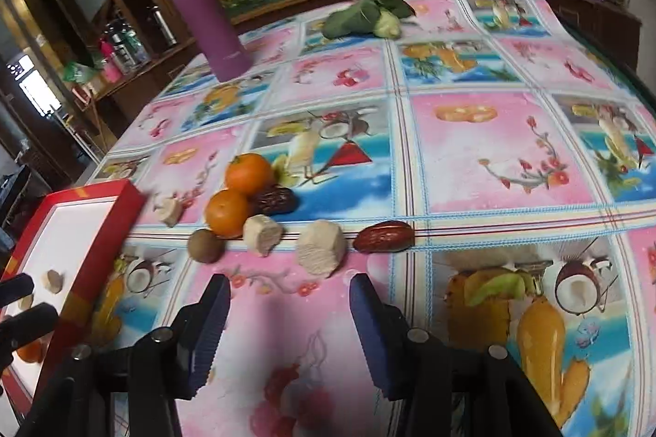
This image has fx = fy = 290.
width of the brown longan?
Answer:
1.0 inches
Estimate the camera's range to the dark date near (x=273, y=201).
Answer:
7.3 inches
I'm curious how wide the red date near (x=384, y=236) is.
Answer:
0.7 inches
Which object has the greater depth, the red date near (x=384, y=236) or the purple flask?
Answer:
the purple flask
